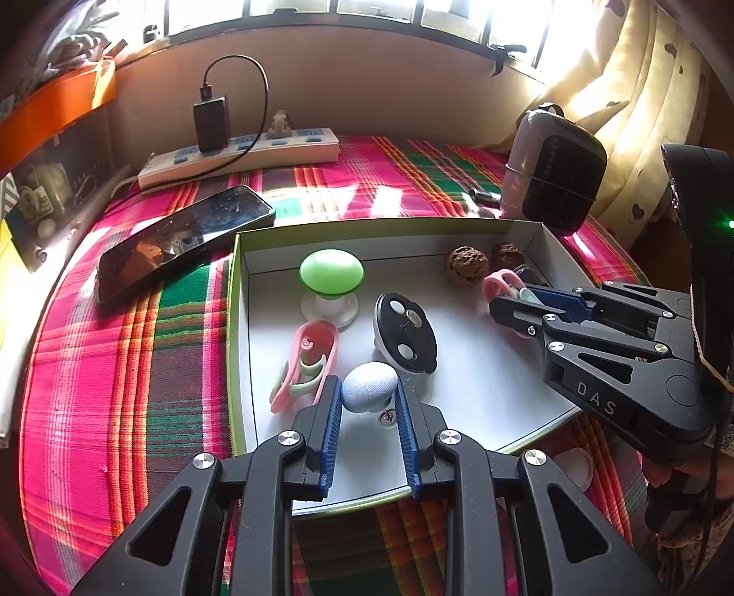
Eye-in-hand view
Would a 0.7 in slot accommodate the green-capped knob at x=332, y=274 widthwise? Reply YES or NO. NO.
camera to the pink clip at x=317, y=338 distance pls
[inches] A rough figure will do. 5
What's the z-distance of the phone at x=164, y=249 from the camera, in inches? A rough figure will do. 7
